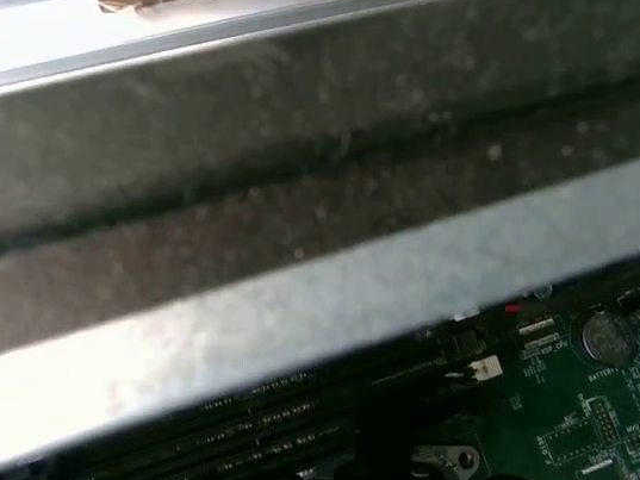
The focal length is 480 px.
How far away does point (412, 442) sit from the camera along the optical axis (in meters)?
0.17

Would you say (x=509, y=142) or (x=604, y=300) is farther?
(x=604, y=300)

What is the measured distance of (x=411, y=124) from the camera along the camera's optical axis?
2.7 cm

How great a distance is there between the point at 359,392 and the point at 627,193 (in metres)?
0.15

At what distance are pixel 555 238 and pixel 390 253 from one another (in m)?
0.01

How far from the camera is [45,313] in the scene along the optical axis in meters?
0.02

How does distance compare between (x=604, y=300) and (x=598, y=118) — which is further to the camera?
(x=604, y=300)

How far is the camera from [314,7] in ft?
0.75

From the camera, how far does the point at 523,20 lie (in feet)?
0.09

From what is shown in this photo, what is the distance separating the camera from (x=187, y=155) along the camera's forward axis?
25mm

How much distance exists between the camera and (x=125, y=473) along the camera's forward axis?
15.3cm

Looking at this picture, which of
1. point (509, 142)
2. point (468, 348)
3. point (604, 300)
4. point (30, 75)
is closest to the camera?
point (509, 142)

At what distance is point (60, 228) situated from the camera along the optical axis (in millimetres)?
24

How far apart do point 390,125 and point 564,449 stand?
0.610 feet

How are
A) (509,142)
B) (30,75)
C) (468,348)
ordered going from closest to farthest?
1. (509,142)
2. (468,348)
3. (30,75)

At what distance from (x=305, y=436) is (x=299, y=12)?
190 mm

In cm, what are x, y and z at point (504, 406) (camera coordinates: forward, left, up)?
(17.2, -6.7, -6.0)

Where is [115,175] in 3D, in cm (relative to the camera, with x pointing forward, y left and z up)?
(2.4, 1.1, 0.3)

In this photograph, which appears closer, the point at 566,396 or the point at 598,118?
the point at 598,118

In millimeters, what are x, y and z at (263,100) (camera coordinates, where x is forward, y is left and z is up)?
(26, 3, 8)

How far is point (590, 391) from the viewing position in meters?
0.18
